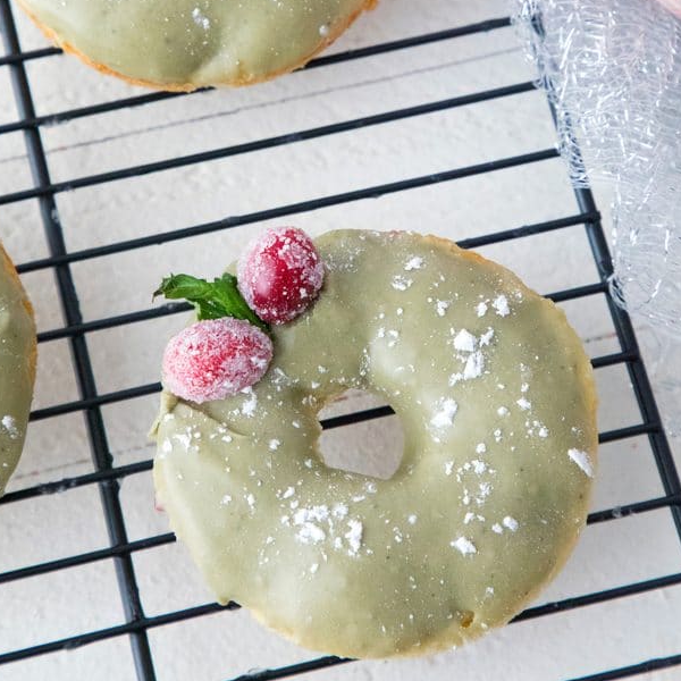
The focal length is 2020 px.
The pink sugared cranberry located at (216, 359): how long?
1.9 centimetres
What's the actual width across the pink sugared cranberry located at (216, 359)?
1.3 centimetres
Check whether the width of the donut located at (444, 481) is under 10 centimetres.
yes
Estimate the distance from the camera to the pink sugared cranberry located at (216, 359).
34.2 centimetres
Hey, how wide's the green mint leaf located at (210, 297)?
0.9 centimetres
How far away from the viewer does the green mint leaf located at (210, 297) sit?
34.8 centimetres
